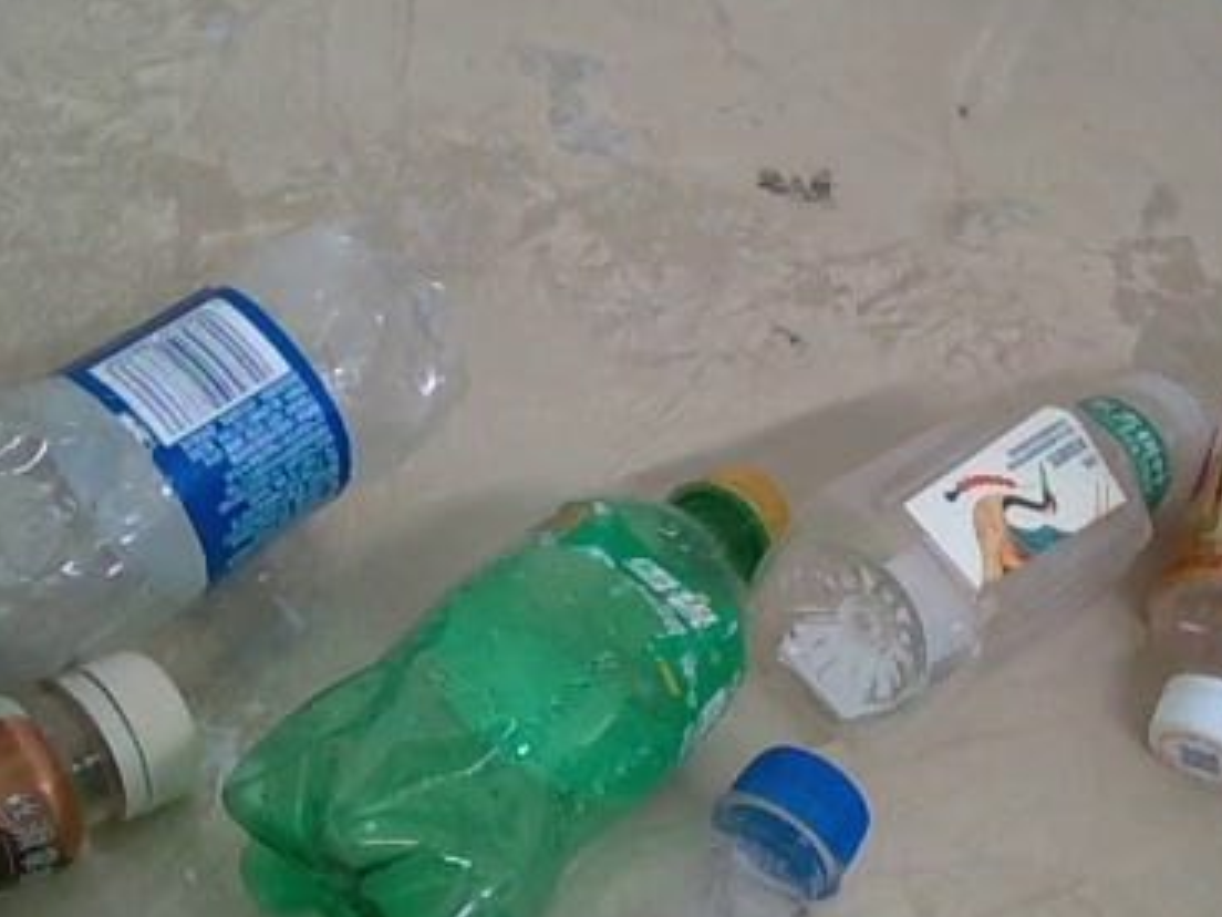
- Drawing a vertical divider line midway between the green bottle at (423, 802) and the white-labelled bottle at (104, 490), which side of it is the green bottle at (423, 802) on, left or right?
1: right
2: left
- 1
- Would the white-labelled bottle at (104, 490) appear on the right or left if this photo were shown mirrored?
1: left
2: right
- 2
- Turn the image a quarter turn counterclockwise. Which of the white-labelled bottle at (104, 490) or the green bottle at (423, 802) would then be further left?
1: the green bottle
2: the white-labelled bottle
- 2
